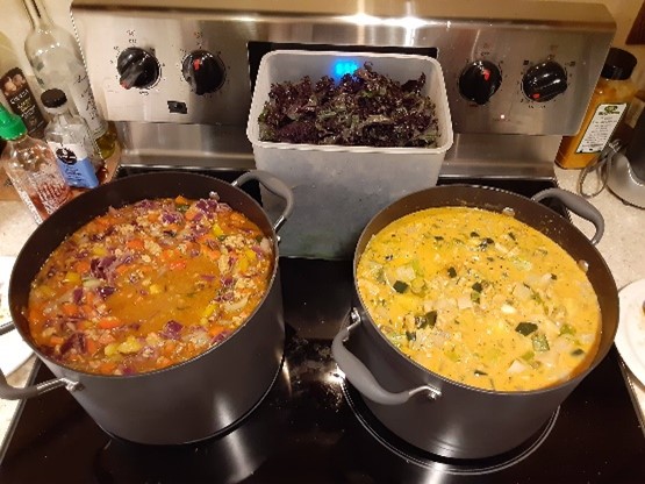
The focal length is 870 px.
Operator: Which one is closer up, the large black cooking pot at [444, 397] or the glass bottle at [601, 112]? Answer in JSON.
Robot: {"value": "large black cooking pot"}
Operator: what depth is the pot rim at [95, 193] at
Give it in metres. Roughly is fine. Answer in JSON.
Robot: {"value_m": 0.97}
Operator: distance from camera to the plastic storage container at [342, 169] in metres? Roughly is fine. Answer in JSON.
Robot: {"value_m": 0.96}
